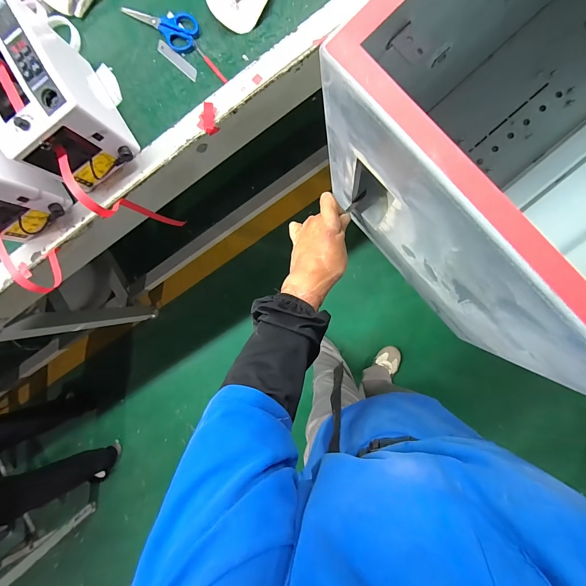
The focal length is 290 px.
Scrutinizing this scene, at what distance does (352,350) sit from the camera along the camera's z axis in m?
1.165

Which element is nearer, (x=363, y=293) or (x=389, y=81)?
(x=389, y=81)

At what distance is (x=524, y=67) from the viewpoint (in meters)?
0.430

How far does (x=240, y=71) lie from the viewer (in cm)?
49.8

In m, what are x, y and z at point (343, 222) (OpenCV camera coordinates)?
(0.067, -0.092, 0.385)

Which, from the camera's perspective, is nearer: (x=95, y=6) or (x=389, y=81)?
(x=389, y=81)

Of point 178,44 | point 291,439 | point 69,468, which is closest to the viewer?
point 291,439

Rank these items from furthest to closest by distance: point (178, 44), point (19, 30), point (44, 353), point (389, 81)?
point (44, 353) > point (178, 44) > point (19, 30) > point (389, 81)

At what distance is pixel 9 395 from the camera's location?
140.0 centimetres

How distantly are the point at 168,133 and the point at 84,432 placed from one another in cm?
140.2

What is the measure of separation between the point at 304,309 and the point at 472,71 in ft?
1.453

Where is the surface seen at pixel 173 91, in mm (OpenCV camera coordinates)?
(-213, -360, 525)

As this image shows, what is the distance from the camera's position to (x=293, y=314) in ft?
1.037

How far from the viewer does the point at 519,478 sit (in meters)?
0.214

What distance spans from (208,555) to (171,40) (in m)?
0.717

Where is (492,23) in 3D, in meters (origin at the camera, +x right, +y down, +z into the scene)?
(0.227, -0.307, 0.334)

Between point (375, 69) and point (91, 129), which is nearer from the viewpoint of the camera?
point (375, 69)

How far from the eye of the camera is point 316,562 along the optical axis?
0.179 metres

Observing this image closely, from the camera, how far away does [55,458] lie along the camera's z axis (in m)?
1.360

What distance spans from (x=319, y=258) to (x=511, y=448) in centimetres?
117.2

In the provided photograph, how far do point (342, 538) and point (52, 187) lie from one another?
2.135 ft

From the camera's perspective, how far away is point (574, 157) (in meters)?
0.412

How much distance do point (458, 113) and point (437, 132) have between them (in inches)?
14.34
